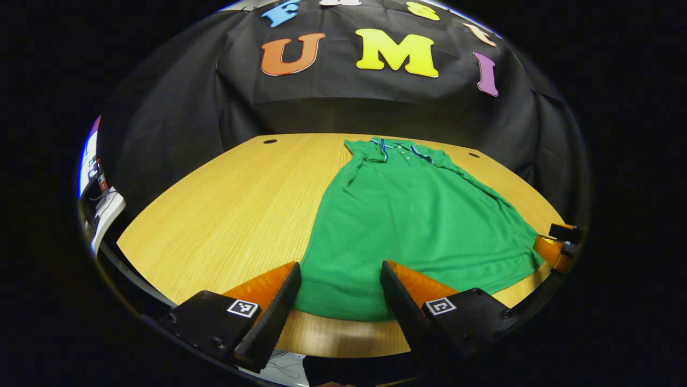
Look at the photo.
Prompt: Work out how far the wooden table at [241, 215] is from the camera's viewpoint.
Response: Looking through the camera, the wooden table at [241, 215] is about 22.6 cm away.

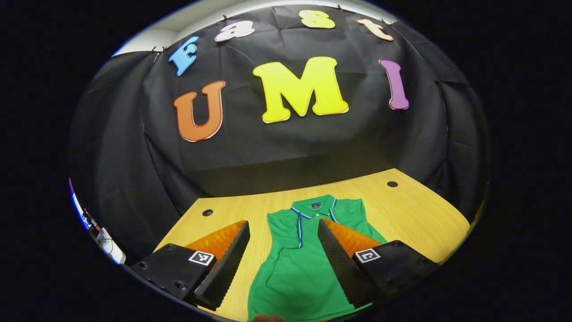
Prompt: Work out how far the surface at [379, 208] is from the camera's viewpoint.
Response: Looking through the camera, the surface at [379, 208] is about 38.0 cm away.

